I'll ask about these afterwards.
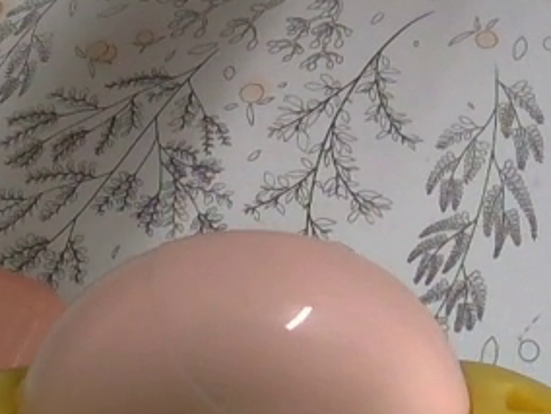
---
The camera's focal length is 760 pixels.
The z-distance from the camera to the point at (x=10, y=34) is 0.310 metres.
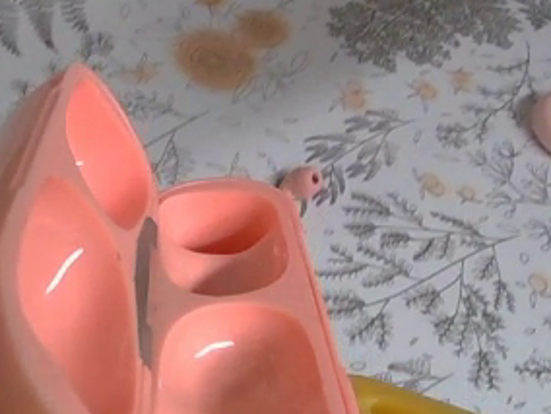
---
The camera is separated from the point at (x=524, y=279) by 0.366 metres.
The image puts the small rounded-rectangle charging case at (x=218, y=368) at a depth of 0.078 metres.
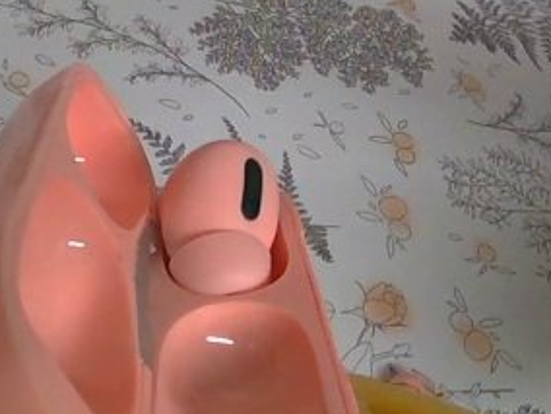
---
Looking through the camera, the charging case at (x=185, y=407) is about 0.074 metres away.
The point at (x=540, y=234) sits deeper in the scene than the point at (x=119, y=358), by 0.267 metres.
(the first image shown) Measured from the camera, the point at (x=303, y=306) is 0.071 metres away.
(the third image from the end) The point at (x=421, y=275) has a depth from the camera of 0.240 metres.
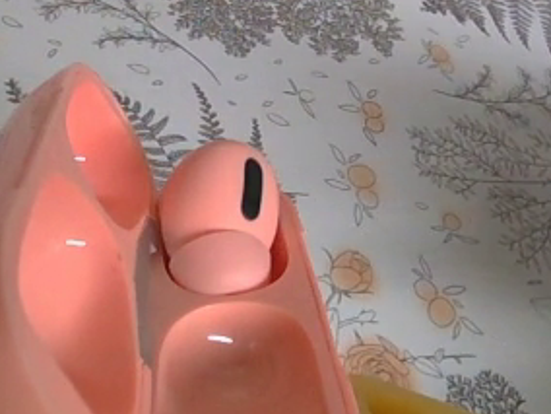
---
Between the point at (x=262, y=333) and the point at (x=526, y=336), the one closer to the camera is the point at (x=262, y=333).
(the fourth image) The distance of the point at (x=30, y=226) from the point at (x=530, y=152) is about 0.333 metres.
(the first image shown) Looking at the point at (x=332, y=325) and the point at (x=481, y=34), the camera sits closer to the point at (x=332, y=325).
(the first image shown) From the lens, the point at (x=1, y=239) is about 0.261 metres away.
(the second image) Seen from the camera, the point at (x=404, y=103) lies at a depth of 0.417 metres.
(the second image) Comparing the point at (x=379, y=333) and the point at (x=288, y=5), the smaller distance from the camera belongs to the point at (x=379, y=333).
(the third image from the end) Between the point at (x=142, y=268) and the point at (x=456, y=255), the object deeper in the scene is the point at (x=456, y=255).
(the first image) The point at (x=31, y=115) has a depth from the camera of 0.287 metres.
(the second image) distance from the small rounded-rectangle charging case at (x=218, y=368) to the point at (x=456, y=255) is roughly 0.299 metres
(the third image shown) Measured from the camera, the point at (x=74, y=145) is 0.084 metres away.
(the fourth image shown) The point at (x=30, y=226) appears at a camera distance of 0.064 metres.
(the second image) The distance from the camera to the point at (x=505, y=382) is 0.330 metres.
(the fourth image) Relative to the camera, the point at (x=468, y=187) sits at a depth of 0.336 metres.
